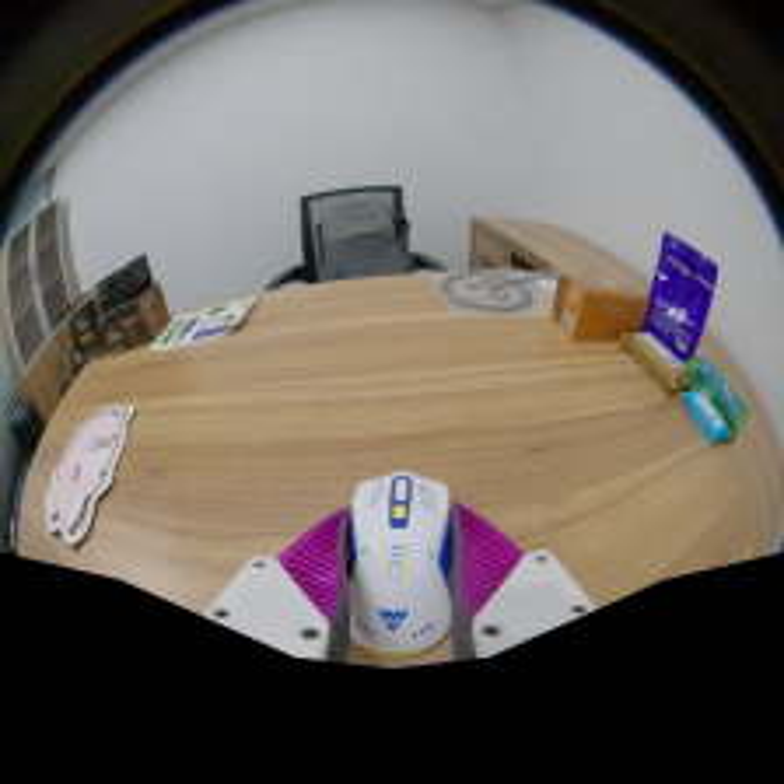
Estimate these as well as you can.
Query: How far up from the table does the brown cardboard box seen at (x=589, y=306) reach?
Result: Its top is 7.7 centimeters up.
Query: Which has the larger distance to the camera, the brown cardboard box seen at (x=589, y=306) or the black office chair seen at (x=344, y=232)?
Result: Probably the black office chair.
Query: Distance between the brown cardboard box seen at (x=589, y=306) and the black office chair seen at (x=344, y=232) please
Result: About 91.7 centimeters apart.
